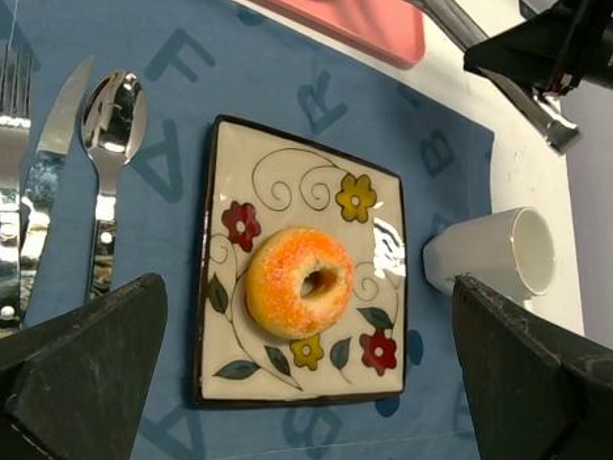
Is the camera closer to the fork than to the spot at (24, 362)? If it isn't there, say none.
No.
